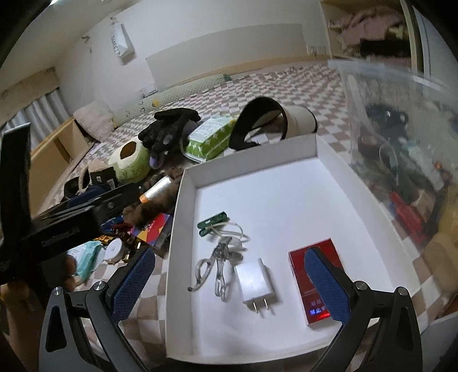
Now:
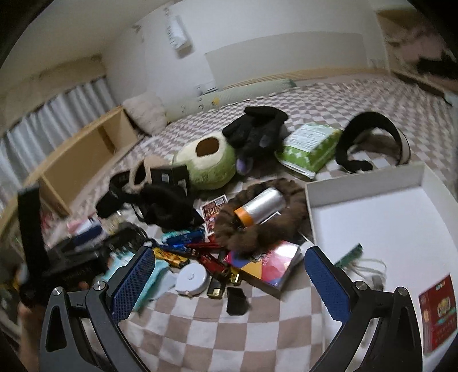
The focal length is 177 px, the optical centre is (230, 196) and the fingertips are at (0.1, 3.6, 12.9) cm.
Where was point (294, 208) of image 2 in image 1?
[170, 188]
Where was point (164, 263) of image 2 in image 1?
[98, 242]
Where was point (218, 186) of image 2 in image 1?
[137, 180]
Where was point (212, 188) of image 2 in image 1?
[135, 182]
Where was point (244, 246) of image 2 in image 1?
[135, 218]
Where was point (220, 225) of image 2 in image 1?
[126, 207]
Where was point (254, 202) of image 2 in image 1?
[152, 189]
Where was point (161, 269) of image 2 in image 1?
[96, 247]
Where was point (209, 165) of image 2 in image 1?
[128, 164]
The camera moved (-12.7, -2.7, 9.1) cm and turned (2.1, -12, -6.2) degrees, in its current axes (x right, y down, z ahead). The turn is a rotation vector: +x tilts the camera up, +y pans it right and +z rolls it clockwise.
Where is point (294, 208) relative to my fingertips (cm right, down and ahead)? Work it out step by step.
In image 1: (170, 188)
Lens distortion: too large to triangulate
Depth by eye: about 23.0 cm
Right of the camera: about 8.7 cm
Down from the camera: about 1.5 cm
From the fingertips = (right, down, depth) - fingertips = (8.7, 1.5, 23.0) - (0.1, 3.6, 12.9) = (8.6, -2.1, 10.1) cm
Between the fingers? no
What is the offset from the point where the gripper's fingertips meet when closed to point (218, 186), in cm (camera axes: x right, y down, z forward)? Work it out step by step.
In image 1: (137, 180)
Lens distortion: too large to triangulate
Depth by eye: about 38.2 cm
Right of the camera = (x - centre x) * depth / focal length = (218 - 230) * 38.2 / 177 = -2.6 cm
Down from the camera = (y - centre y) * depth / focal length = (186 - 196) * 38.2 / 177 = -2.2 cm
From the fingertips = (right, down, depth) - fingertips = (-2.6, -2.2, 38.2) - (0.1, 3.6, 12.9) = (-2.7, -5.8, 25.3) cm
Between the fingers? no
